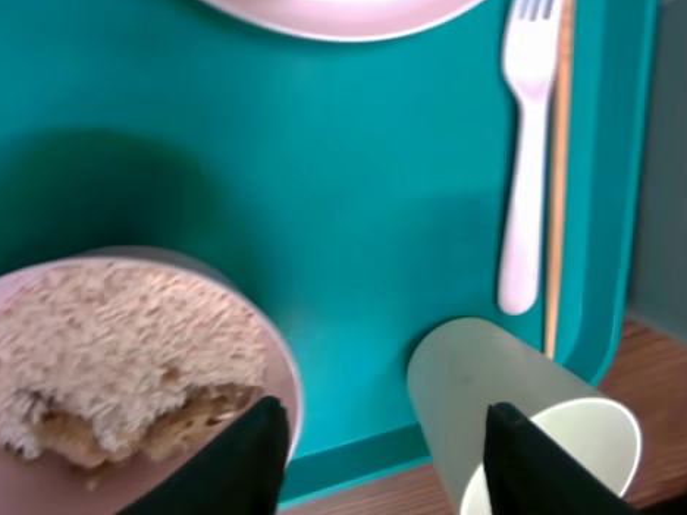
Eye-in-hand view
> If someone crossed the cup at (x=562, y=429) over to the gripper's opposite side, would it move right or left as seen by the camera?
left
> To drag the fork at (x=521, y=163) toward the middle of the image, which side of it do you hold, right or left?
left
